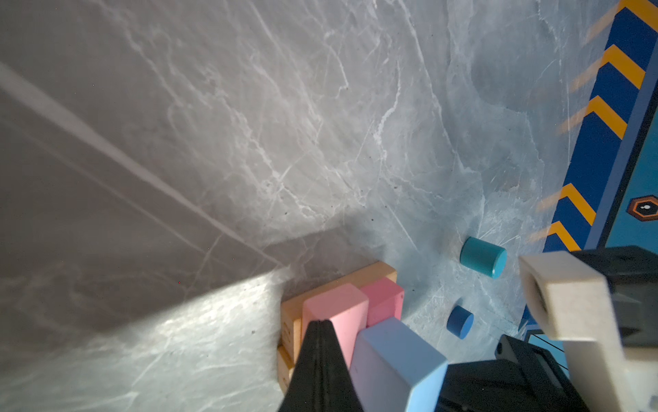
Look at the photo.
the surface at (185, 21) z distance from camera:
71 mm
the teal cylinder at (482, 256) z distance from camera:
223 mm
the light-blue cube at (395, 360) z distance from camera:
99 mm
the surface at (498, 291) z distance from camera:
362 mm
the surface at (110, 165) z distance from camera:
69 mm
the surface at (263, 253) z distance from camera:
106 mm
